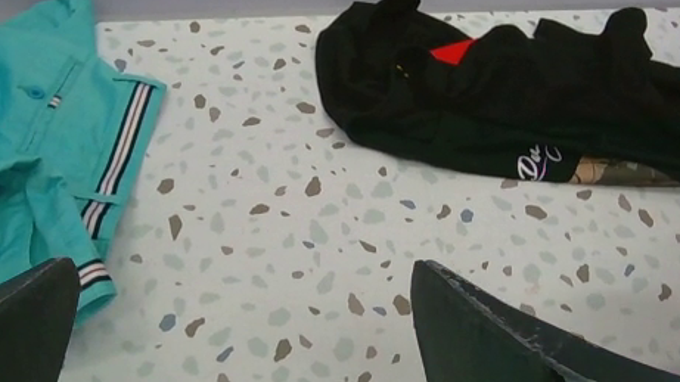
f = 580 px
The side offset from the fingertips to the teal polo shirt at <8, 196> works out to 20.6 cm left.
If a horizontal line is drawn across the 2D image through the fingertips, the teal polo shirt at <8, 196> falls above it.
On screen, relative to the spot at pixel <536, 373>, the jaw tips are higher.
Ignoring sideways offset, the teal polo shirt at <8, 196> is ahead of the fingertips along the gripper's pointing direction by 21.9 cm.
